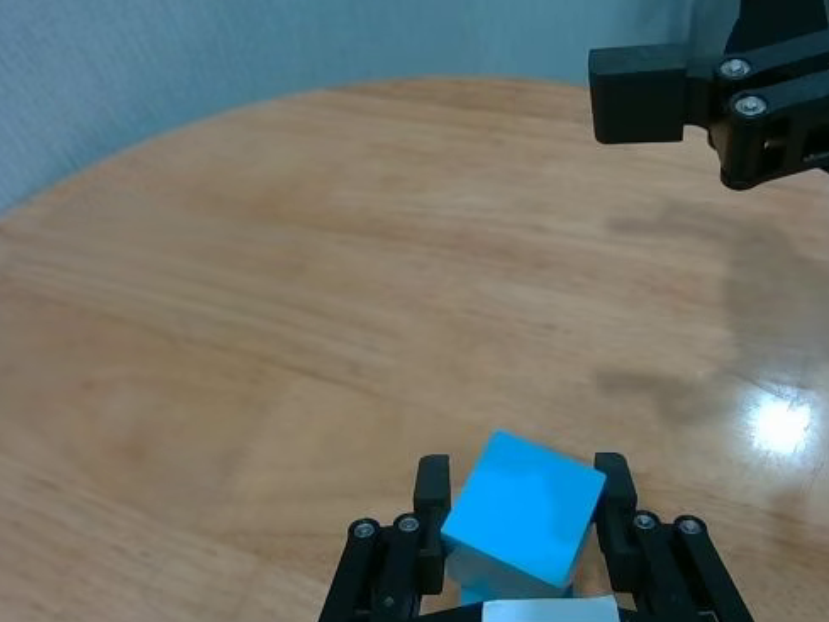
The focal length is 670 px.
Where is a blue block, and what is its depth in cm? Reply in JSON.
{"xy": [516, 526], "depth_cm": 14.3}
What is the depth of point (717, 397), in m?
0.267
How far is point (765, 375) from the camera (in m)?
0.270
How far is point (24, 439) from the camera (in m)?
0.288
